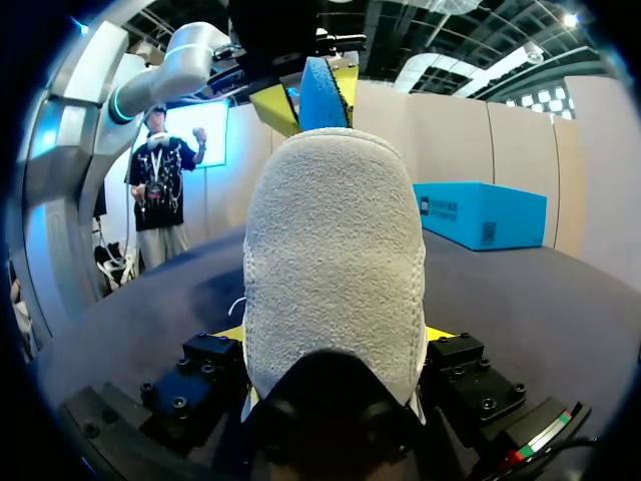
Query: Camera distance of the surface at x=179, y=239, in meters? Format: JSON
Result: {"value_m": 1.184}
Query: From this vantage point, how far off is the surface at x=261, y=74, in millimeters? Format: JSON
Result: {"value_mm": 109}
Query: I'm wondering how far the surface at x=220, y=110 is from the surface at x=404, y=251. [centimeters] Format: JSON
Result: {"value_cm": 218.9}
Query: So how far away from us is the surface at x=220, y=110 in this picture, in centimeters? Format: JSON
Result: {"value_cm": 146.8}
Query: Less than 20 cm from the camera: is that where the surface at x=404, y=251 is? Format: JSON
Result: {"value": true}
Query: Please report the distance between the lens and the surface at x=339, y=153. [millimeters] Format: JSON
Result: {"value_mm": 65}
